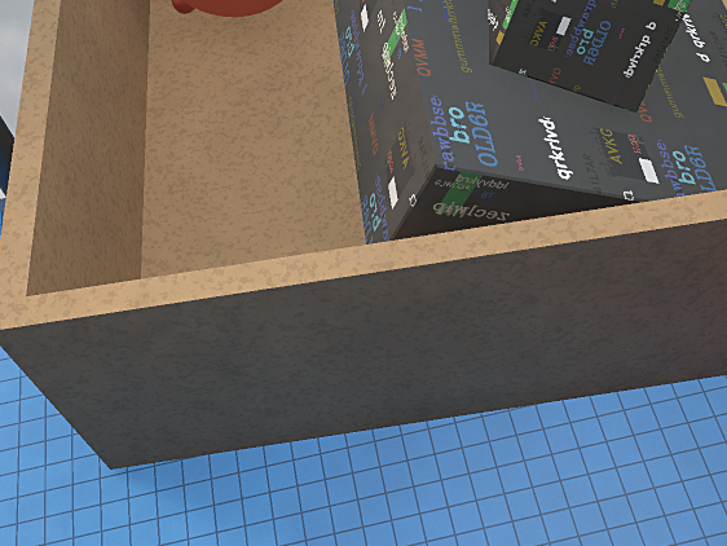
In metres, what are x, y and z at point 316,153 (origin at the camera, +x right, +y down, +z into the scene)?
(-0.025, -0.064, 0.494)

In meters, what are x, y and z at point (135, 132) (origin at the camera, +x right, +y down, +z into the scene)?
(-0.121, -0.074, 0.494)

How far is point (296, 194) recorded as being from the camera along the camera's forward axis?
1.574ft

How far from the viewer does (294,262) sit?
0.312 m

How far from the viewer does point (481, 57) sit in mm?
348

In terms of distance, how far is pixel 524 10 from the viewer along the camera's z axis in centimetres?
33.7

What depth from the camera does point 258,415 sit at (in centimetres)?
38.2

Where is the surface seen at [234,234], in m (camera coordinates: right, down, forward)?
(-0.065, -0.019, 0.470)

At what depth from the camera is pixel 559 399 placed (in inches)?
15.78

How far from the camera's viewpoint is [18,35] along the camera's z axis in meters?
0.563

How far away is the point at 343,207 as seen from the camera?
0.472m

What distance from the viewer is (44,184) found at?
0.350 meters

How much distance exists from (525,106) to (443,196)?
2.07 inches

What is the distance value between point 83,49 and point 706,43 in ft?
0.929
